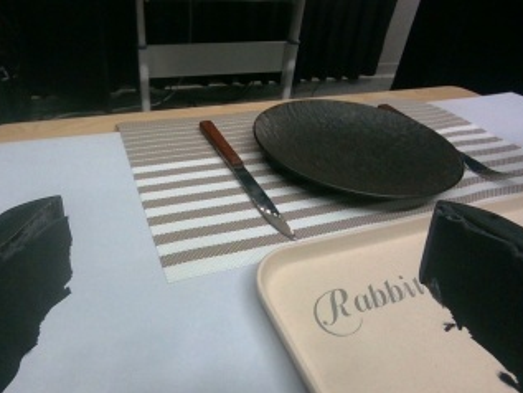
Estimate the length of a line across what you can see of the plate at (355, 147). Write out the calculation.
Actual size: about 20.2 cm
Edges: (254, 123), (461, 174)
Size in pixels = sqrt((461 - 254)^2 + (174 - 123)^2) = 213 px
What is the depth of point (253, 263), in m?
0.256
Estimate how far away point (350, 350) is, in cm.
20.1
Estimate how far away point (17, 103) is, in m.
1.647
